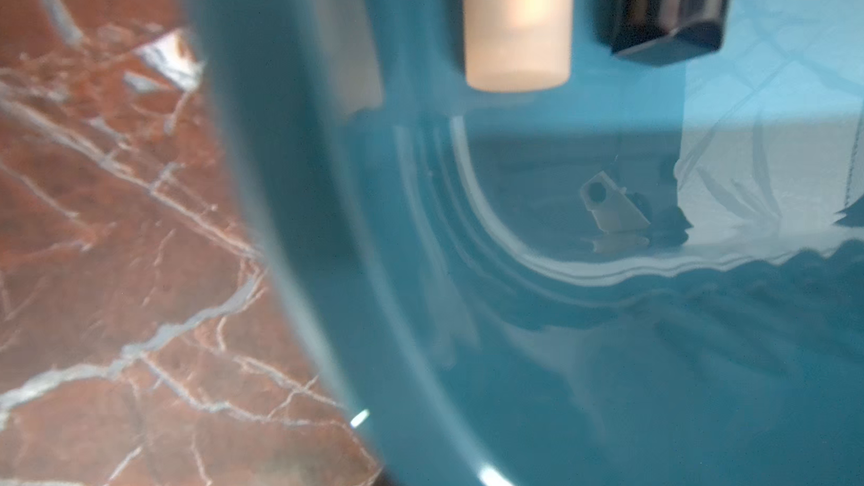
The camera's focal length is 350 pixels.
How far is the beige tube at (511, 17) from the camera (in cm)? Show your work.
True size ≈ 1.9 cm
Endpoints: (464, 17), (571, 17)
Size in pixels = 571 - 464 = 107 px
Depth = focal length * true size / size in pixels = 350 * 1.9 / 107 = 6.2 cm
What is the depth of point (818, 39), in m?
0.09
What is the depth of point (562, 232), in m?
0.09
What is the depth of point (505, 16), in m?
0.06
